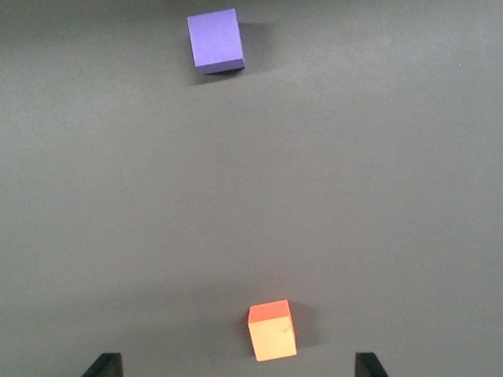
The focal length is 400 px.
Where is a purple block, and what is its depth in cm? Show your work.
Pixel: (215, 32)
Edges: (191, 46), (240, 38)
Size in the image = sqrt((240 - 191)^2 + (46 - 38)^2) = 50 px
True size ≈ 6.2 cm
Distance = focal length * true size / size in the image = 400 * 6.2 / 50 = 49.6 cm
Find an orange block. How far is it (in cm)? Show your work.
Pixel: (269, 320)
Edges: (266, 304), (276, 358)
Size in the image = sqrt((276 - 266)^2 + (358 - 304)^2) = 55 px
True size ≈ 8.1 cm
Distance = focal length * true size / size in the image = 400 * 8.1 / 55 = 58.9 cm
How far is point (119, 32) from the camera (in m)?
0.549
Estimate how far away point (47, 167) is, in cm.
59.2
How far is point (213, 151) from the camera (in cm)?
57.9
